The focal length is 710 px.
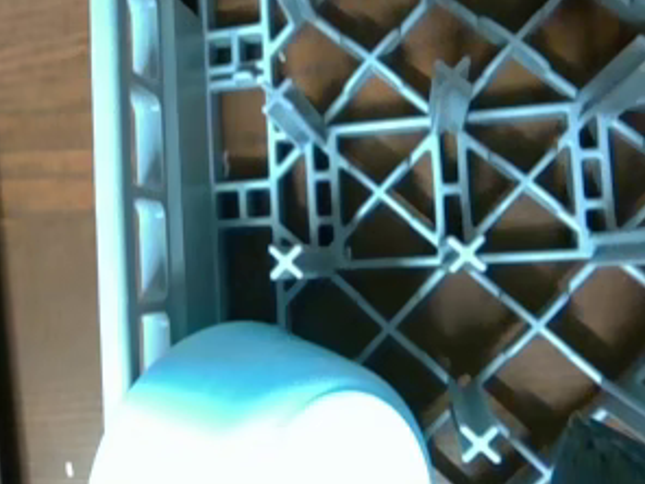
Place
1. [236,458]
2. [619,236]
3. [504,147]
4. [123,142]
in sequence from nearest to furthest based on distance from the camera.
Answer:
[236,458], [123,142], [619,236], [504,147]

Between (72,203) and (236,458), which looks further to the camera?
(72,203)

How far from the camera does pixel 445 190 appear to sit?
0.943ft

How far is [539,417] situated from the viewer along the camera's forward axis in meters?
0.295

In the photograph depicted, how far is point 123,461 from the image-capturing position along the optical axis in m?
0.202

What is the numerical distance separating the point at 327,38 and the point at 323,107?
0.030m

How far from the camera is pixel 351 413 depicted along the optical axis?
0.714 feet

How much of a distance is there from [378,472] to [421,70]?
0.536ft

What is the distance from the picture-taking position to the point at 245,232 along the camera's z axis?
30.5cm

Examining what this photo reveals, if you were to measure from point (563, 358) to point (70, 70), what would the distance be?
0.822ft

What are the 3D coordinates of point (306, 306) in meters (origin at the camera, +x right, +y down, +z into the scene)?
(-0.008, 0.027, 0.303)

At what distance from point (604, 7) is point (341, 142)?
0.367 feet

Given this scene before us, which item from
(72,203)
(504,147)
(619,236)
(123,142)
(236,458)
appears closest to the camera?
(236,458)

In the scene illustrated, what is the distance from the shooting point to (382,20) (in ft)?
1.002

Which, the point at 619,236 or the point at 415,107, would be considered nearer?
the point at 619,236

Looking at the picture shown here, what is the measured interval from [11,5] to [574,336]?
29.9 centimetres

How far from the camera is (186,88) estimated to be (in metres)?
0.281

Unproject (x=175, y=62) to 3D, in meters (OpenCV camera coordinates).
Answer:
(-0.057, -0.070, 0.267)

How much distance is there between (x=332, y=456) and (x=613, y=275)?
5.59 inches

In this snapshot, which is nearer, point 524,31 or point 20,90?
point 524,31

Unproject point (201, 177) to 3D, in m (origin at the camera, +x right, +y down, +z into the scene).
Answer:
(-0.051, -0.027, 0.290)

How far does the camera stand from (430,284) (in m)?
0.288

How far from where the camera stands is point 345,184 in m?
0.298
